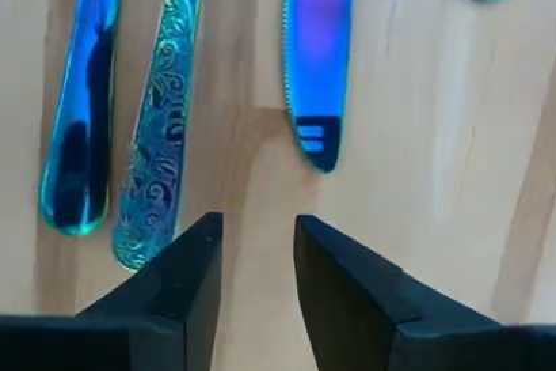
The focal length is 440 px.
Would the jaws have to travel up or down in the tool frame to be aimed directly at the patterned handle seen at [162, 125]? In the tool frame, pointing straight at the patterned handle seen at [162, 125] requires the gripper to move up.
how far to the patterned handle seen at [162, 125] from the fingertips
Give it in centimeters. Approximately 4.2 cm.
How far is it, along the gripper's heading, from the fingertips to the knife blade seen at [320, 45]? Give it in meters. The knife blade seen at [320, 45] is 0.040 m ahead.
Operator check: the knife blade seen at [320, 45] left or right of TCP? Confirmed: right.
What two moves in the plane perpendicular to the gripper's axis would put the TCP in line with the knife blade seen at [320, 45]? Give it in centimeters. Aligning the claw with the knife blade seen at [320, 45] in the gripper's frame takes 2.0 cm to the right and 4.2 cm up.
